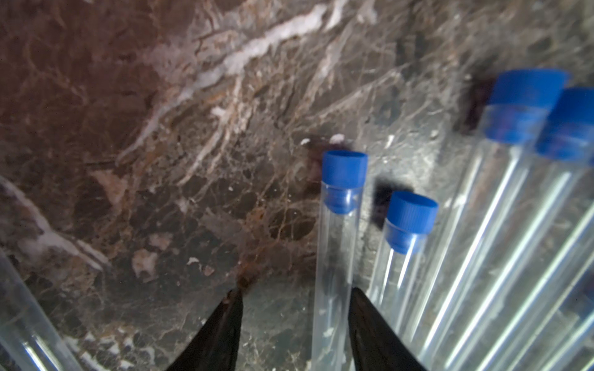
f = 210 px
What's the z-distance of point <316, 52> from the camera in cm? about 7.3 cm
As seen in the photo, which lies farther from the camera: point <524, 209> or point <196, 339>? point <524, 209>
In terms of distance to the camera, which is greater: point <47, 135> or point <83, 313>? point <83, 313>
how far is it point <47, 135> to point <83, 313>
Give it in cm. about 8.2 cm
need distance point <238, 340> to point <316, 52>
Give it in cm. about 11.4 cm
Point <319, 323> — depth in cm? about 10.2 cm
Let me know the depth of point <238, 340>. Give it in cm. about 9.2 cm
